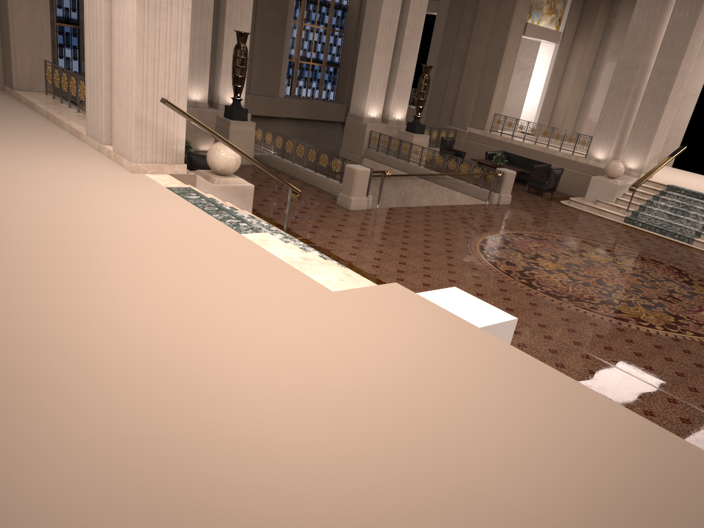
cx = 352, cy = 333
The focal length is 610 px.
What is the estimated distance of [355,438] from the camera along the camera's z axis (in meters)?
3.31

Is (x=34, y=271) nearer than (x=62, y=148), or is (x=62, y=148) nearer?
(x=34, y=271)

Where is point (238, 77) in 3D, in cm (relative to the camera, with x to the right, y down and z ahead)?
(-253, -570, 1347)

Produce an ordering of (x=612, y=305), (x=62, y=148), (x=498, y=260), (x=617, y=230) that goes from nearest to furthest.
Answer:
(x=62, y=148), (x=612, y=305), (x=498, y=260), (x=617, y=230)

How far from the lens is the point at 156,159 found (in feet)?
25.9

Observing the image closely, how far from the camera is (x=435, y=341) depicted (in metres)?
4.65

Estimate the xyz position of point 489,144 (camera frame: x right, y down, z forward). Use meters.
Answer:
(4.57, -6.29, 20.19)

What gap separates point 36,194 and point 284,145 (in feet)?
28.1

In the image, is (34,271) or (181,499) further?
(34,271)

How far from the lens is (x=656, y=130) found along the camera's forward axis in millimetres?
16223

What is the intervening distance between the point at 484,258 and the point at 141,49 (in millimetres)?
6182

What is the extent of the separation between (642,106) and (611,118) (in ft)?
2.86

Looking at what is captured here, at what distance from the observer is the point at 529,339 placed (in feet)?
24.7

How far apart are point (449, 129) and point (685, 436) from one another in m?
16.7

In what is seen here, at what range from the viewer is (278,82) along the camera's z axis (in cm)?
2309

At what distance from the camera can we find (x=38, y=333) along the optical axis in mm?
3761

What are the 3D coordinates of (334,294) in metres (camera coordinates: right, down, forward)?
(-0.15, -0.33, 5.17)

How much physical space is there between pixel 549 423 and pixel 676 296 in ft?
26.0

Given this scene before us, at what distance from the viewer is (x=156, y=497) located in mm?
2659

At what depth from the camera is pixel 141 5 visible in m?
7.01

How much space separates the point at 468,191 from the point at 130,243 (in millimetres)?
11495

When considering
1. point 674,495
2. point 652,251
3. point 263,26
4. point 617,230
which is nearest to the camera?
point 674,495

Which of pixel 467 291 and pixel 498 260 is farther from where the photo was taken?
pixel 498 260
